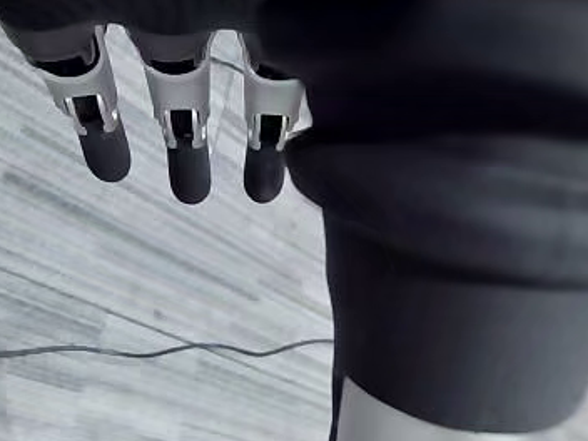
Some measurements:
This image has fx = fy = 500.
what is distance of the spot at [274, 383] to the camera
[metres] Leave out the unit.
0.89
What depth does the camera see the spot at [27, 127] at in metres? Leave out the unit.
0.70
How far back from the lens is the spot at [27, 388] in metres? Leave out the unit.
0.63
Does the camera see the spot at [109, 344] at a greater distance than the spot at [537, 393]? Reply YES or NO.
YES
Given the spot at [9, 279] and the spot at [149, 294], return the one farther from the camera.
spot at [149, 294]
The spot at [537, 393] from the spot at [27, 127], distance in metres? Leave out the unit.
0.77
